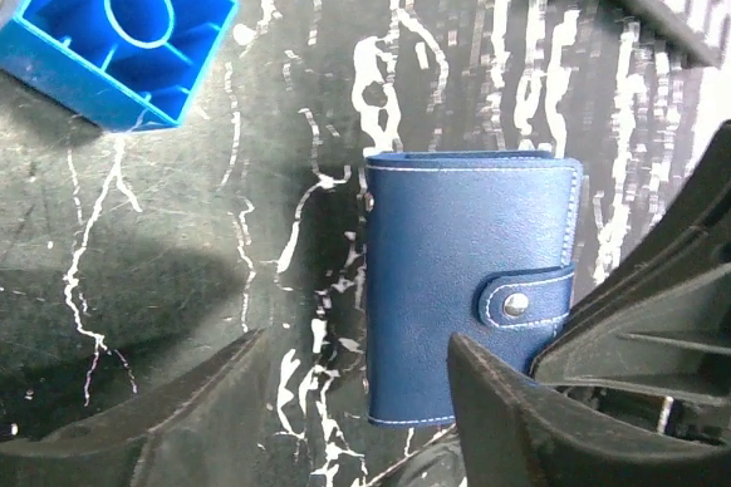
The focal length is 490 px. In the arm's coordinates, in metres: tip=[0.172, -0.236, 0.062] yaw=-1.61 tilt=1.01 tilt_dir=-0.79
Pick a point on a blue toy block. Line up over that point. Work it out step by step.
Blue toy block: pixel (116, 43)
Spot straight below the gripper: (264, 316)
Gap right in the picture ≈ -0.061 m
Gap up in the picture ≈ 0.075 m
Picture right, in the arm's axes = (cos(yaw), sin(yaw)) = (cos(-1.61), sin(-1.61)) = (-0.039, -0.999)
Picture up, in the arm's axes = (-sin(yaw), cos(yaw)) = (0.999, -0.039)
Move = gap right × picture right + gap up × picture up = -0.061 × (-0.039, -0.999) + 0.075 × (0.999, -0.039) = (0.077, 0.058) m
Target = tip + move = (0.172, -0.236) + (0.077, 0.058) = (0.249, -0.178) m
Length of the move = √(0.077² + 0.058²) = 0.096 m
Already lined up (within 0.02 m)? 0.096 ≥ 0.02, so no
